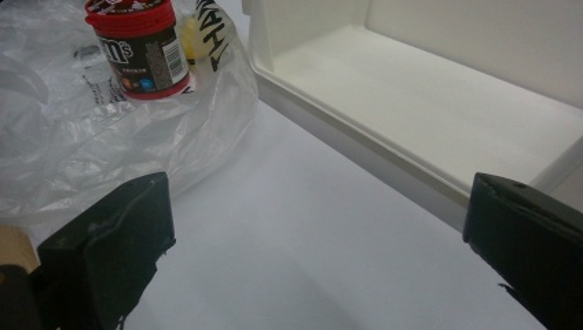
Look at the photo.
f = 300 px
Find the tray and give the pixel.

(440,103)

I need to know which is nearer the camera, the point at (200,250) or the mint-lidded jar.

The camera can't see the mint-lidded jar from here.

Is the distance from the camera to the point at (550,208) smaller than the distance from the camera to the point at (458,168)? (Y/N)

Y

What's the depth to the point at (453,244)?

Roughly 17.7 cm.

